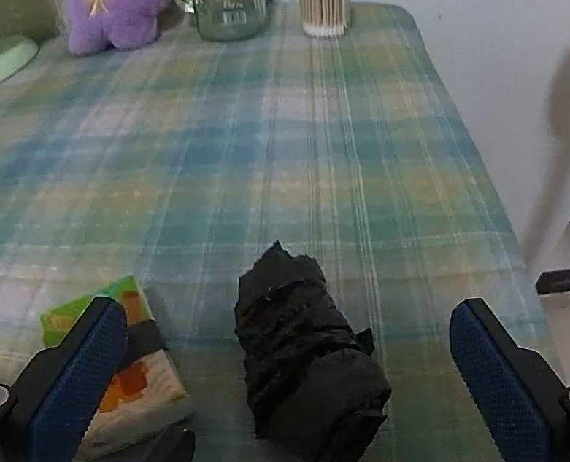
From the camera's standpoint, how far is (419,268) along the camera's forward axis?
0.753 ft

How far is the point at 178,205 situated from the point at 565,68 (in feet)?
2.090

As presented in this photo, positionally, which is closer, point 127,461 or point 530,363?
point 530,363

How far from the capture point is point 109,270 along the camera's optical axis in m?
0.246

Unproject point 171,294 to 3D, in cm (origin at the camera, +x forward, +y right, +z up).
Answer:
(23.1, -5.9, -3.4)

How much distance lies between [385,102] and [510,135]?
444mm

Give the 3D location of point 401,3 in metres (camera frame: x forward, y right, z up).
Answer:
(0.533, 0.158, 0.303)

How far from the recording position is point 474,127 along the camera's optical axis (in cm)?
66.7

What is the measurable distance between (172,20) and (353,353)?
1.654 feet

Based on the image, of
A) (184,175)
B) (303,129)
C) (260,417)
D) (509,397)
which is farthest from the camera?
(303,129)

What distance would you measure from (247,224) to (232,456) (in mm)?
136

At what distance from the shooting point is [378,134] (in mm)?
318

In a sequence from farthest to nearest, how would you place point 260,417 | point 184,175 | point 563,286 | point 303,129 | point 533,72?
point 563,286, point 533,72, point 303,129, point 184,175, point 260,417

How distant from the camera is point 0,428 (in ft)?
0.214

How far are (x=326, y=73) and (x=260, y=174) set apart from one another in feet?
0.499

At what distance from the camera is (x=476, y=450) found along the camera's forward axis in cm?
15.9

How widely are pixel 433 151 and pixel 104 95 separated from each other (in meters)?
0.309

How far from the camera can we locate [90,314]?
0.104 metres

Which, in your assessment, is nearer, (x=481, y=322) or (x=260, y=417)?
(x=481, y=322)

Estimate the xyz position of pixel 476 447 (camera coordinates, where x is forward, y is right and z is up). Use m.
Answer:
(0.160, 0.079, -0.092)

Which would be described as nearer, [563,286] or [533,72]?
[533,72]

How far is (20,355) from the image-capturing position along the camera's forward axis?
8.11 inches

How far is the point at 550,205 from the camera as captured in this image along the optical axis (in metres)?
0.780
